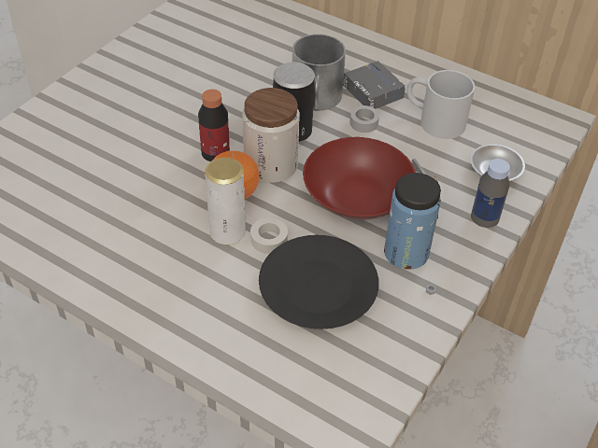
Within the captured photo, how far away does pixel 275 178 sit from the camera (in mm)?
1306

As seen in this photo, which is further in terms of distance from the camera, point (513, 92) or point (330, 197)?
point (513, 92)

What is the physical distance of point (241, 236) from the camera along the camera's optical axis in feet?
4.022

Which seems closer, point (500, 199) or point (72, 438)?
point (500, 199)

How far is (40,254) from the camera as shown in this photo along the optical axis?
3.962 ft

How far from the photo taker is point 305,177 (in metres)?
1.263

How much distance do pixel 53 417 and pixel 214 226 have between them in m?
0.983

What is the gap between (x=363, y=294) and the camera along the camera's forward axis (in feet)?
3.797

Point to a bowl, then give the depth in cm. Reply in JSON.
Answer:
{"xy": [355, 176], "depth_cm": 132.7}

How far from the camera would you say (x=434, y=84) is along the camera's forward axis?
4.595 feet

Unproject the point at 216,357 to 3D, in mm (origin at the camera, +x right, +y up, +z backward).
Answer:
(-109, -177, -1095)

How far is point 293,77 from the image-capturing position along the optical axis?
4.282 ft

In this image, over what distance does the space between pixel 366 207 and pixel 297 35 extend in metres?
0.468

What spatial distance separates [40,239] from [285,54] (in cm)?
58.8

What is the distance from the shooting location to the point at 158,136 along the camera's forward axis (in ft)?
4.548

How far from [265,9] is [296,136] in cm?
47.8

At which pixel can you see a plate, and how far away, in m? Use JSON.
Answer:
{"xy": [319, 282], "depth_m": 1.180}

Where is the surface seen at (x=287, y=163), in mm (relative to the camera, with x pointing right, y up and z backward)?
(-18, 94, -1293)

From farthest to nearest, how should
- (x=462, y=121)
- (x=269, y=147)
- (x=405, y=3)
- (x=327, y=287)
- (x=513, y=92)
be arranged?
(x=405, y=3), (x=513, y=92), (x=462, y=121), (x=269, y=147), (x=327, y=287)
